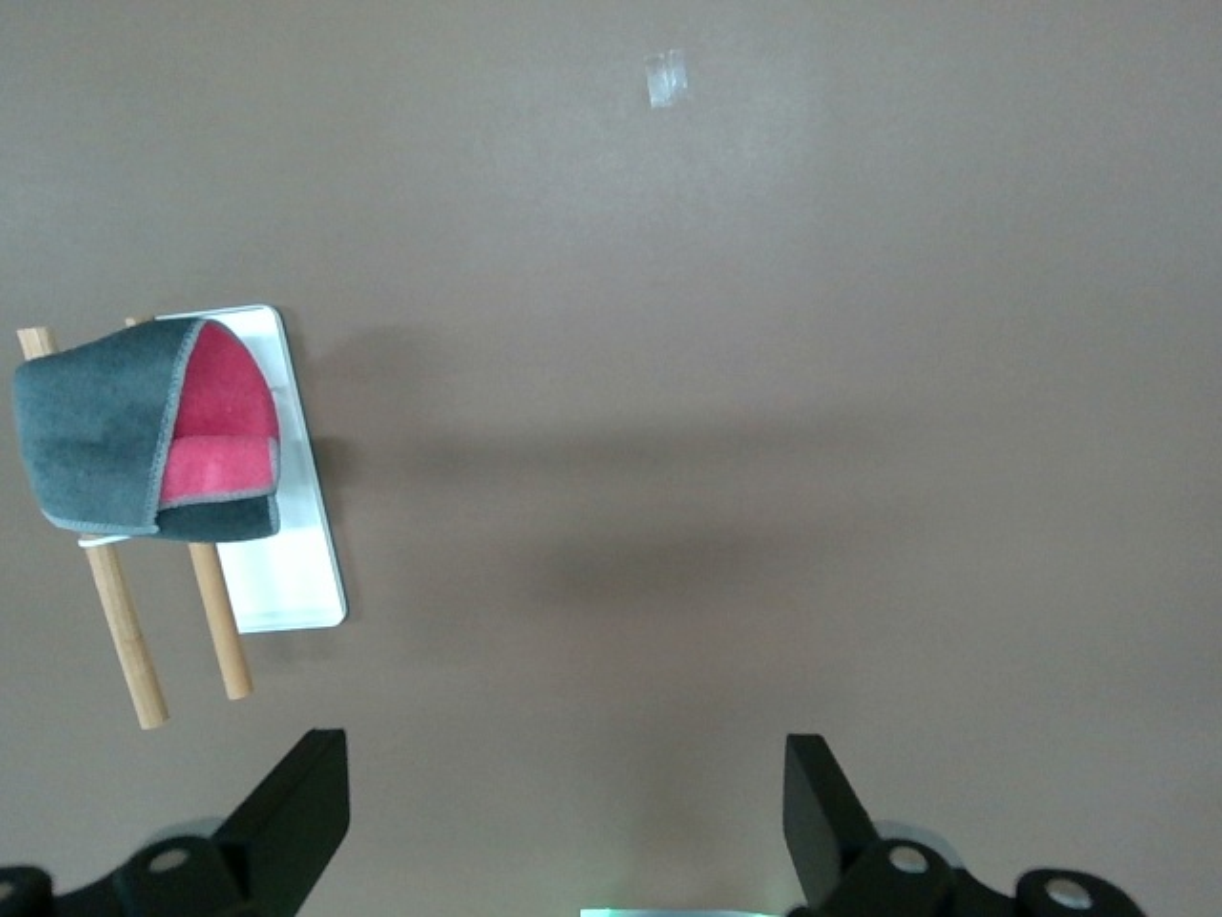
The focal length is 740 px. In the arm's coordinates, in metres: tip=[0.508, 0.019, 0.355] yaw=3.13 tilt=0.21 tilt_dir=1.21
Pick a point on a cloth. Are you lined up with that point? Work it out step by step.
Cloth: at (146, 425)
Going straight down, the gripper lands at: (640, 406)
Offset right in the picture: about -0.266 m
Offset up in the picture: about 0.018 m, ignoring height (the point only appears below the landing spot because of the viewpoint)
Picture right, in the arm's axes = (cos(yaw), sin(yaw)) = (cos(3.13), sin(3.13)) = (-1.000, 0.012)
Picture up, in the arm's axes = (-sin(yaw), cos(yaw)) = (-0.012, -1.000)
Move = offset right * picture right + offset up * picture up = -0.266 * (-1.000, 0.012) + 0.018 * (-0.012, -1.000) = (0.266, -0.021) m
Target = tip + move = (0.508, 0.019) + (0.266, -0.021) = (0.774, -0.002) m
Length of the move = sqrt(0.266^2 + (-0.021)^2) = 0.267 m
Lined up (within 0.02 m)? 0.267 >= 0.02, so no
